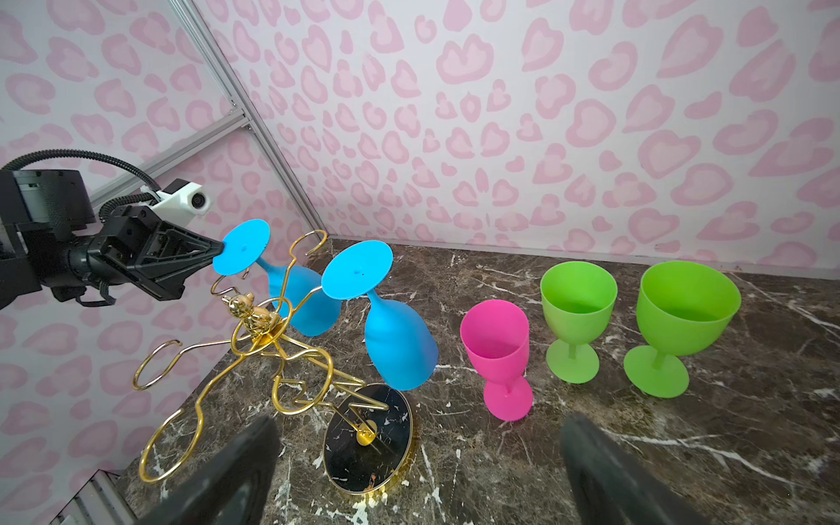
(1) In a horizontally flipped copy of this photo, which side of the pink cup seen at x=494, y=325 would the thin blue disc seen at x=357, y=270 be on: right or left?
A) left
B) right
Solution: B
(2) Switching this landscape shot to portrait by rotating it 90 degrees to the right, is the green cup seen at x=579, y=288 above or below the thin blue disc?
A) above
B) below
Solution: B
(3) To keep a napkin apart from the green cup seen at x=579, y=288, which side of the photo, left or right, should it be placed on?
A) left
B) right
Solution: A
